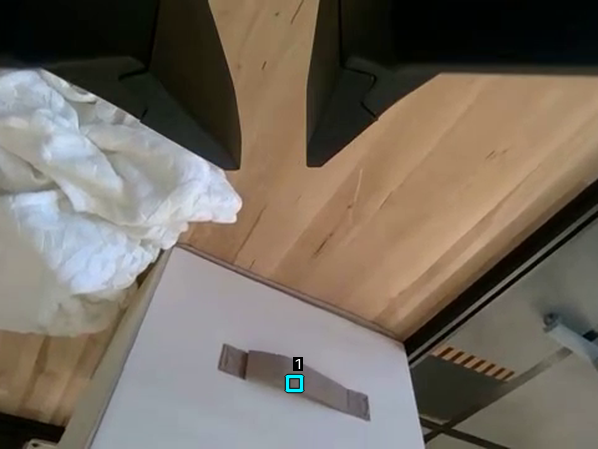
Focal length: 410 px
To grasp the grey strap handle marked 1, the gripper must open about 26 millimeters.
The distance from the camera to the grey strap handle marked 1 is 325 millimeters.
